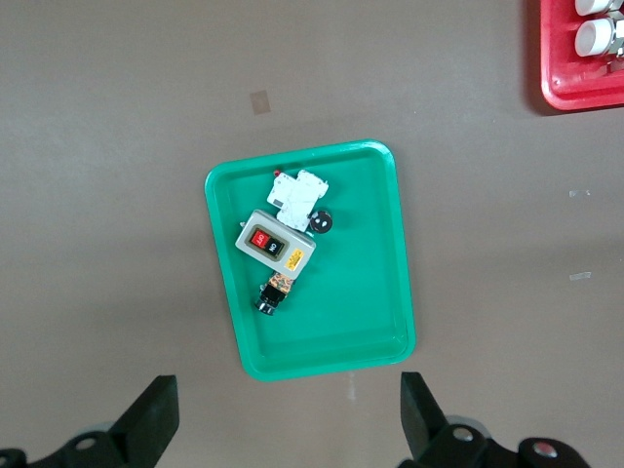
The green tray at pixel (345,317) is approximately 25.9 cm in width.
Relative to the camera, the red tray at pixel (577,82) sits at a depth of 51.3 cm.
